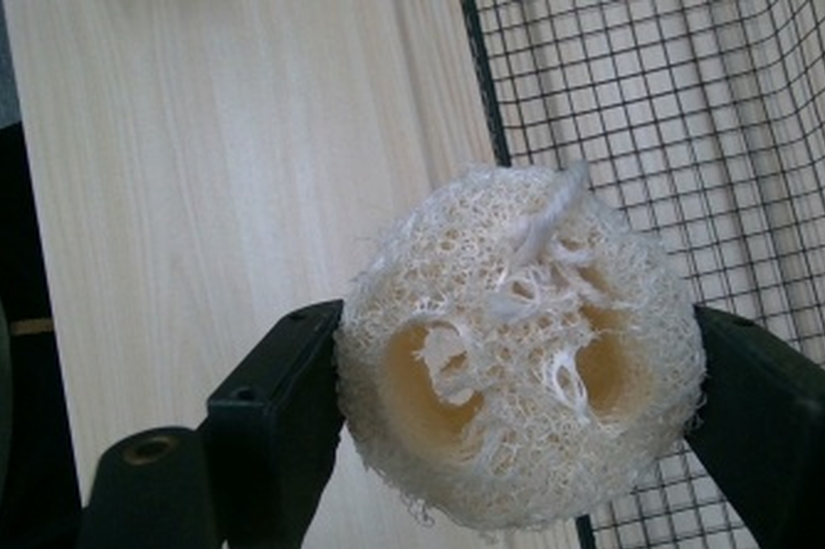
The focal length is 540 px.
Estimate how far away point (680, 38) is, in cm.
26.5
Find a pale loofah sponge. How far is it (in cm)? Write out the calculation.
Pixel: (519, 349)
Edge pixels: (386, 477), (640, 238)
Size in pixels = sqrt((640 - 386)^2 + (477 - 238)^2) = 349 px
Real size: about 5.4 cm
Distance = focal length * real size / size in pixels = 540 * 5.4 / 349 = 8.4 cm
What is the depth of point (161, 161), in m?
0.283
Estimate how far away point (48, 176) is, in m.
0.288
